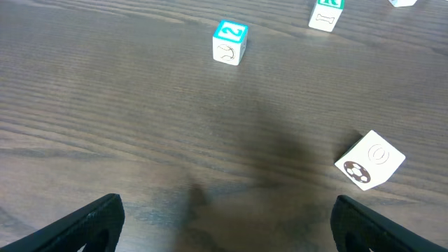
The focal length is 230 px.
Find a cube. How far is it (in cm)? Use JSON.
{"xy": [231, 33], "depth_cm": 22.5}
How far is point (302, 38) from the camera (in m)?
0.271
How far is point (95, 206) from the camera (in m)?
0.078
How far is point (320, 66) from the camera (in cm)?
25.0
